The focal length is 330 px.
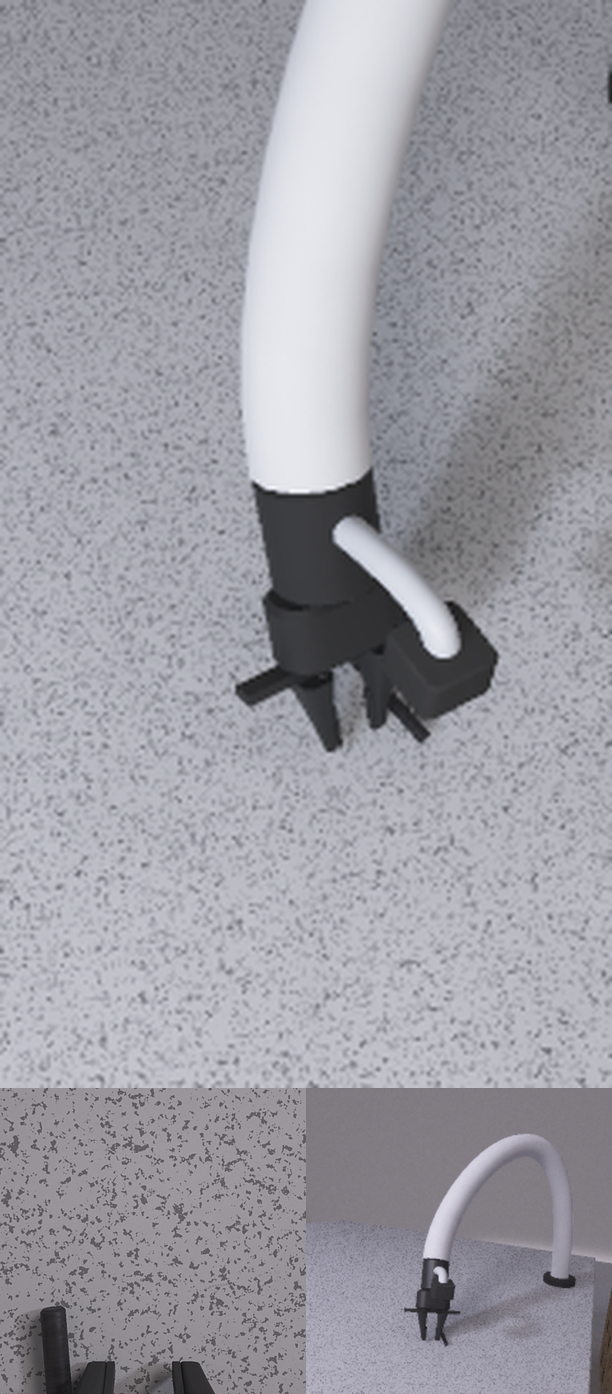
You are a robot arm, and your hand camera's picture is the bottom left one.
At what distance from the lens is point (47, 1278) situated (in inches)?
3.65

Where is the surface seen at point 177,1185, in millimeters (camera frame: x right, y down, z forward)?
(7, -16, 98)

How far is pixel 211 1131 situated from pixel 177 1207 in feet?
0.082

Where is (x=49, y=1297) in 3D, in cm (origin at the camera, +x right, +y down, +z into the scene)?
(-3.0, 1.6, 9.3)

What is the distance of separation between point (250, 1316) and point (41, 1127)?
0.083 metres

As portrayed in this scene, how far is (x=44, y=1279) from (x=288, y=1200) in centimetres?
7.7

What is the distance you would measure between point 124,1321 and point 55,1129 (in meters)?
0.059

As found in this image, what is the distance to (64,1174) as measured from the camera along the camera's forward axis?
94mm

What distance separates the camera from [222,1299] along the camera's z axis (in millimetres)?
100

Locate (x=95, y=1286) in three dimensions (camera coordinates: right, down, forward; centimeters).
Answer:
(-1.7, 1.3, 9.5)

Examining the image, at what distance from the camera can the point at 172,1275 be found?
9.8 cm

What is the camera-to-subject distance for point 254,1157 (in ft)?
0.333

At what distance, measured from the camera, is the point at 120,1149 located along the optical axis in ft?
0.315

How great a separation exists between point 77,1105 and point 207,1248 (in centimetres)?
5.6

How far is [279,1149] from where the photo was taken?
0.337ft

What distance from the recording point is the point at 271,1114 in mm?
103

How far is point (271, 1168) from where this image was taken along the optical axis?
10.2 cm
